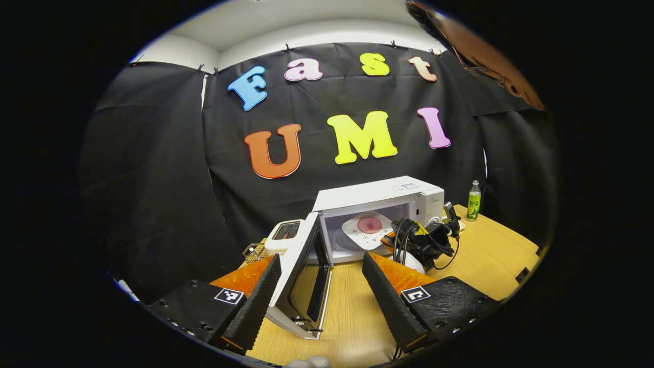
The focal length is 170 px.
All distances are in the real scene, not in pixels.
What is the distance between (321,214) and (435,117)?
893mm

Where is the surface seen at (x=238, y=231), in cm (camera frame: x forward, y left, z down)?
(79.2, 48.9, 28.7)

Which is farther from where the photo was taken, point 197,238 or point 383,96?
point 383,96

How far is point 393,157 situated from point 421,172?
0.186 meters

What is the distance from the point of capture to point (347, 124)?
0.763m

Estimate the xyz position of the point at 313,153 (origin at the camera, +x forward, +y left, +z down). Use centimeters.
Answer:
(77.5, 5.7, -18.5)

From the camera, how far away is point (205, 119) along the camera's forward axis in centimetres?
69.1

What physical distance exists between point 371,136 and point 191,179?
94.7 cm

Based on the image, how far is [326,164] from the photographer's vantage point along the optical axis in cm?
78.6

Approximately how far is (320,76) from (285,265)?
0.959 meters

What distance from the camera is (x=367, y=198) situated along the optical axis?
1.473ft

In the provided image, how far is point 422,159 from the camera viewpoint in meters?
0.759

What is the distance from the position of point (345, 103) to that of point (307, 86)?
23.0cm

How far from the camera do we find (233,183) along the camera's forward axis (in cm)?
75.0

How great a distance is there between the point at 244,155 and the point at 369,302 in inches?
33.52

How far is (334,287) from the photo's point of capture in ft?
1.231

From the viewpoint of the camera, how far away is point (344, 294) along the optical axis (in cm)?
33.9

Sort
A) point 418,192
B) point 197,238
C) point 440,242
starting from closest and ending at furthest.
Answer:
point 440,242
point 418,192
point 197,238

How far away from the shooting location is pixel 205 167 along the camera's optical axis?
68.2 centimetres

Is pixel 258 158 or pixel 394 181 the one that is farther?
pixel 258 158

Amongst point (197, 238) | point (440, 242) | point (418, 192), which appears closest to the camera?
point (440, 242)

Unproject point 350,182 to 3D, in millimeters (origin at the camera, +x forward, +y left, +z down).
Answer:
(801, -124, -22)

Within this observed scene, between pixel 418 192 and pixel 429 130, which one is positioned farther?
pixel 429 130
